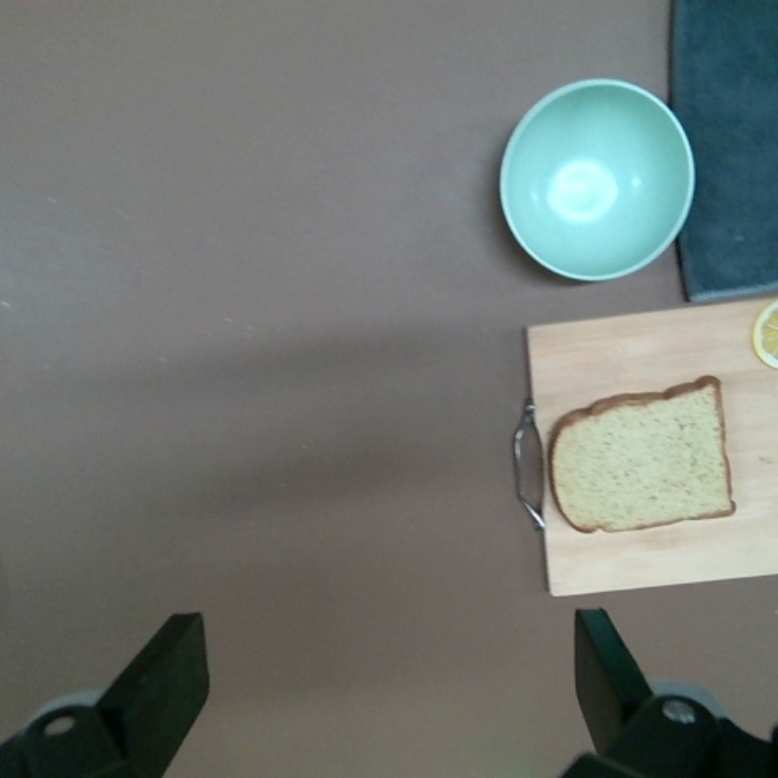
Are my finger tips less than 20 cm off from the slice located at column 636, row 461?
no
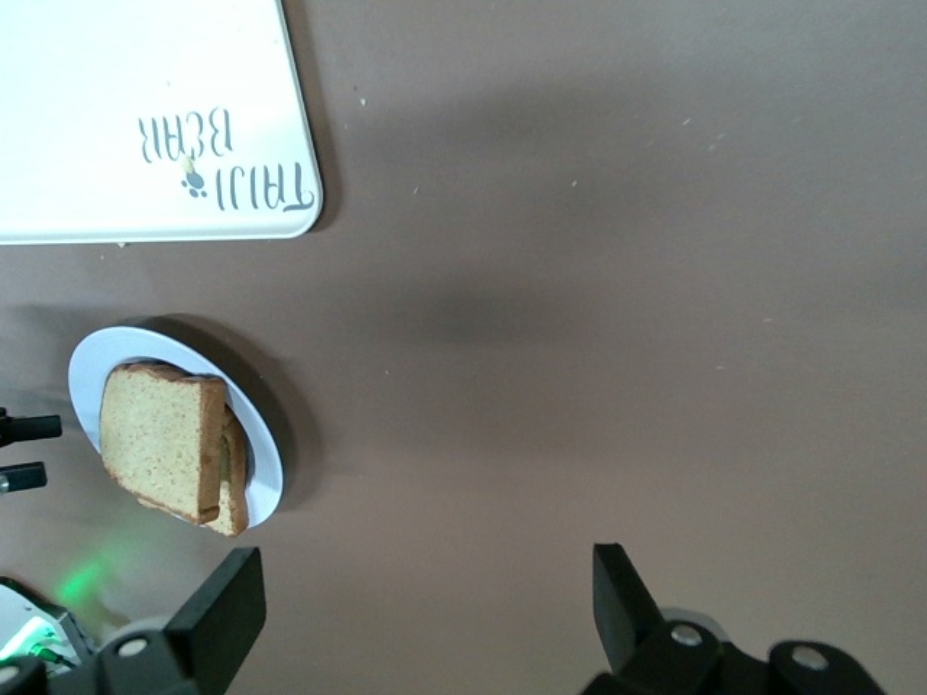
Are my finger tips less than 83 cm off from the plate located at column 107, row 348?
yes
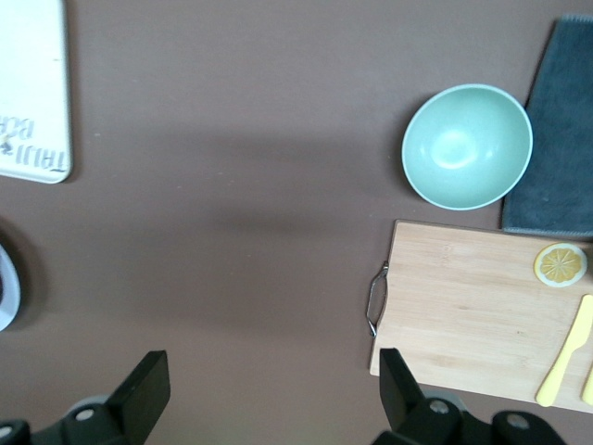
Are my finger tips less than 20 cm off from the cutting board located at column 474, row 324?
no
